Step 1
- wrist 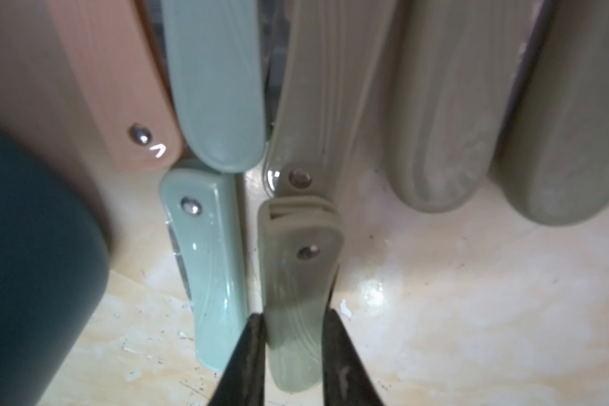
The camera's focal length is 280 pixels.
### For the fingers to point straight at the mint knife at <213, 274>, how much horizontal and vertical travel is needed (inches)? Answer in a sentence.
Depth aside, aligning with the mint knife at <213, 274> needs a move of 1.1 in left and 0.6 in up.

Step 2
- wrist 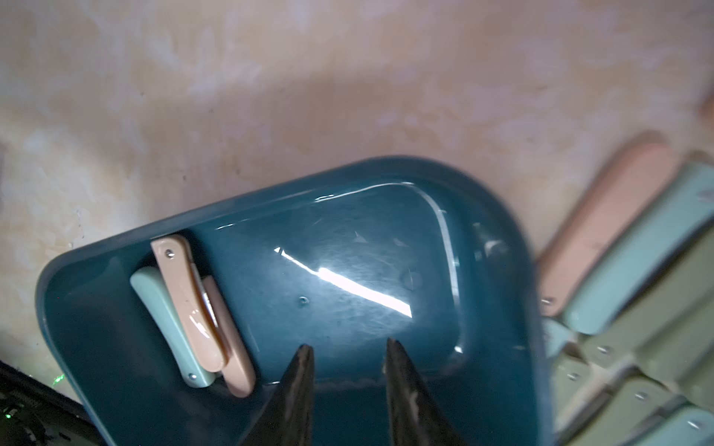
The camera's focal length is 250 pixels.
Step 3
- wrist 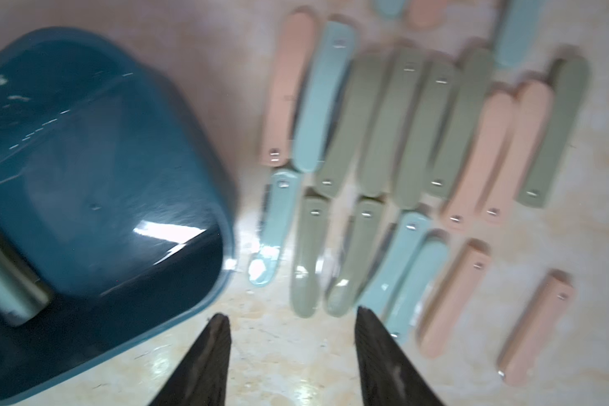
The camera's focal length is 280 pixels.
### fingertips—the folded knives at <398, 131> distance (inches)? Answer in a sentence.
The gap between the jaw tips and the folded knives at <398, 131> is about 6.0 in.

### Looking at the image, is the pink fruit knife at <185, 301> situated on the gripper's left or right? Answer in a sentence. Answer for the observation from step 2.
The pink fruit knife at <185, 301> is positioned to the gripper's left.

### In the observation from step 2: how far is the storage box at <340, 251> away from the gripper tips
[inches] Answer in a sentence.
From the fingertips, the distance to the storage box at <340, 251> comes to 3.1 in.

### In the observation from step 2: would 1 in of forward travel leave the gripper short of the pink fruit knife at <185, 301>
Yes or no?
Yes.

